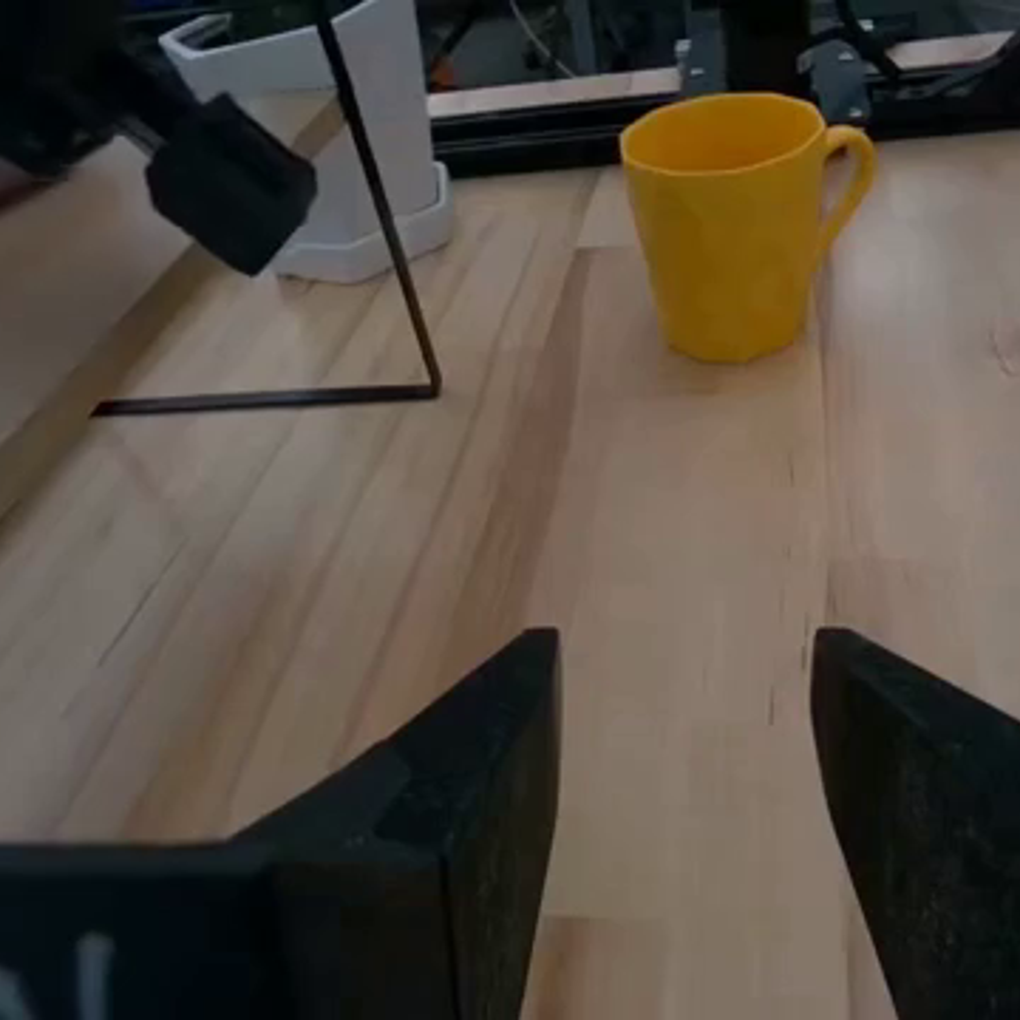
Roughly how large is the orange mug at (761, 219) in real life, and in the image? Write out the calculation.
Physical span: about 11.6 cm
Endpoints: (735, 93), (787, 343)
Apparent span = sqrt((787 - 735)^2 + (343 - 93)^2) = 255 px
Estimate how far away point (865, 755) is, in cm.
8.8
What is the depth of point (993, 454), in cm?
36.7
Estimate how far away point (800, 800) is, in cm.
27.3
